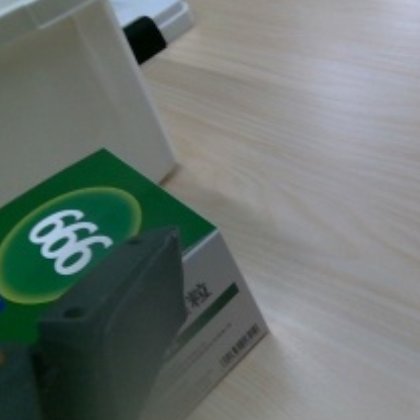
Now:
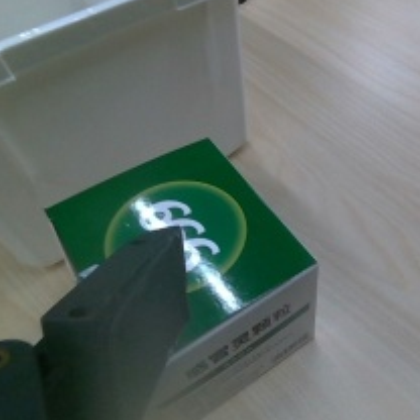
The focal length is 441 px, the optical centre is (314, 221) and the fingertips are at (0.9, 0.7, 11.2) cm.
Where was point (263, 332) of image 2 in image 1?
[187, 323]
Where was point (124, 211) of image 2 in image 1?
[14, 232]
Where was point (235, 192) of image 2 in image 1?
[134, 189]
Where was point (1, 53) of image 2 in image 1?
out of view
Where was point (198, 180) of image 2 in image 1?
[95, 186]
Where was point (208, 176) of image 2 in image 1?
[106, 180]
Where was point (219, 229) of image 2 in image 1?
[112, 224]
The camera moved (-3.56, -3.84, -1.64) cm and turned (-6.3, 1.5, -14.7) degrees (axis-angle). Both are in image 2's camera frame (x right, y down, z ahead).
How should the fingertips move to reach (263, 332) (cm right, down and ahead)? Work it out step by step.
Same point in image 1: (187, 323)
Lens distortion: small
With the camera's turn undone = (187, 323) rotated by (6.3, -1.5, 14.7) degrees = (161, 238)
Parallax in x = 161 − 263 = -102 px
Pixels from centre = 161 − 314 = -153 px
Depth = (focal length × move right − pixels from centre × move ahead) / parallax = (441 × (-3.56) − (-153) × (-1.64)) / (-102) = (-1569.96 − 250.92) / (-102) = -1820.88 / (-102) = 17.9 cm
Right of the camera = (x − centre x) × depth / focal length = (263 − 314) × 17.9 / 441 = -2.1 cm
Down from the camera = (y − centre y) × depth / focal length = (332 − 221) × 17.9 / 441 = 4.5 cm
From the fingertips = (right, down, depth) − fingertips = (-2.1, 4.5, 17.9) − (0.9, 0.7, 11.2) = (-3.0, 3.8, 6.7) cm
Between the fingers? no
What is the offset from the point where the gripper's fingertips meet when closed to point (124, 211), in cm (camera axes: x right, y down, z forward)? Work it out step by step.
Same point in image 1: (14, 232)
Lens distortion: small
With the camera's turn undone = (14, 232) rotated by (6.3, -1.5, 14.7) degrees = (6, 103)
Parallax in x = 6 − 124 = -118 px
Pixels from centre = 6 − 314 = -308 px
Depth = (focal length × move right − pixels from centre × move ahead) / parallax = (441 × (-3.56) − (-308) × (-1.64)) / (-118) = (-1569.96 − 505.12) / (-118) = -2075.08 / (-118) = 17.6 cm
Right of the camera = (x − centre x) × depth / focal length = (124 − 314) × 17.6 / 441 = -7.6 cm
Down from the camera = (y − centre y) × depth / focal length = (211 − 221) × 17.6 / 441 = -0.4 cm
From the fingertips = (right, down, depth) − fingertips = (-7.6, -0.4, 17.6) − (0.9, 0.7, 11.2) = (-8.5, -1.1, 6.4) cm
Between the fingers? no
